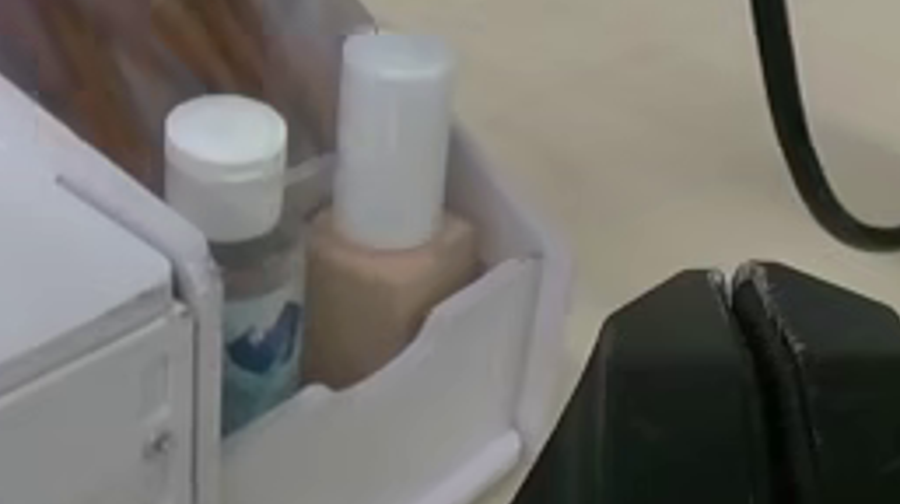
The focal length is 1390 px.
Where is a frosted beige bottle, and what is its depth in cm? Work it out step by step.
Pixel: (383, 253)
Endpoints: (389, 360), (398, 35)
Size in the image = √((398 − 389)² + (360 − 35)²) = 325 px
Physical size ≈ 7.3 cm
Depth = focal length × physical size ÷ size in the image = 1390 × 7.3 ÷ 325 = 31.2 cm
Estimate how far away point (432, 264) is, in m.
0.310
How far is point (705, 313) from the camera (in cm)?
8.6
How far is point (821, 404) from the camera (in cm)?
7.3
